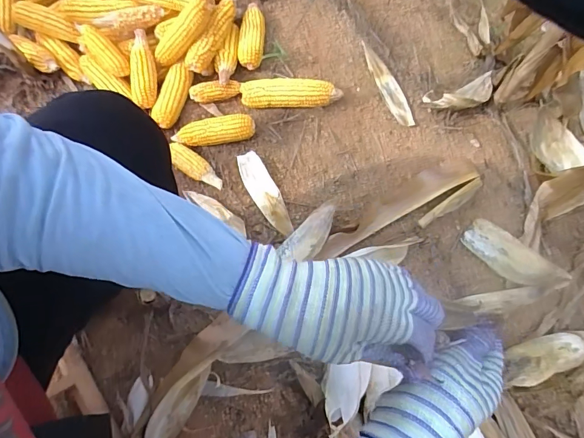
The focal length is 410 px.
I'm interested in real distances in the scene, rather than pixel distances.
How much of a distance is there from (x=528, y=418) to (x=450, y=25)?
0.789m

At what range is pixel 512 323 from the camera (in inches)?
26.88

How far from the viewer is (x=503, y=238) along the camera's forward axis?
0.728 meters

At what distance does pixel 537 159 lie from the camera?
0.808 metres

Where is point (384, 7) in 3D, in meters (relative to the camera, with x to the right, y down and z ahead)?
(0.208, -0.476, 0.919)

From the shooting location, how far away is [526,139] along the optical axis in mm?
832

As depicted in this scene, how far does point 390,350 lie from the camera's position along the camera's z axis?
285 millimetres

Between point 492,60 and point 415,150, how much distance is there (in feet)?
0.937

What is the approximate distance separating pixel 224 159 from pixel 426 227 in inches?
15.82

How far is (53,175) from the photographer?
0.256 meters

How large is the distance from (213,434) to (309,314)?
0.497m

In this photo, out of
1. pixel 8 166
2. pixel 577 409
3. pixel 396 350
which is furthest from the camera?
pixel 577 409

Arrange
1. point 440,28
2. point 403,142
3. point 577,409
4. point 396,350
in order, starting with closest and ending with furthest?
point 396,350 < point 577,409 < point 403,142 < point 440,28

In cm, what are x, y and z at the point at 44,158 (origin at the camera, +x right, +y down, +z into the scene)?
(-16.1, -4.0, 25.6)

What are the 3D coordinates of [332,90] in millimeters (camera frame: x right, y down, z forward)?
(78, -250, 793)

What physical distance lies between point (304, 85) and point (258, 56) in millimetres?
115

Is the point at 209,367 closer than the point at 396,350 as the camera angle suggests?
No

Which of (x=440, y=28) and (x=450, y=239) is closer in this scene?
(x=450, y=239)

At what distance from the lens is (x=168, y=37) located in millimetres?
767

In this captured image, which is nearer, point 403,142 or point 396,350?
point 396,350

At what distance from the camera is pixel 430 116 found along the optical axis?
0.811 metres

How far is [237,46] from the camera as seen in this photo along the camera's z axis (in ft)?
2.666

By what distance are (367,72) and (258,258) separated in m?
0.655
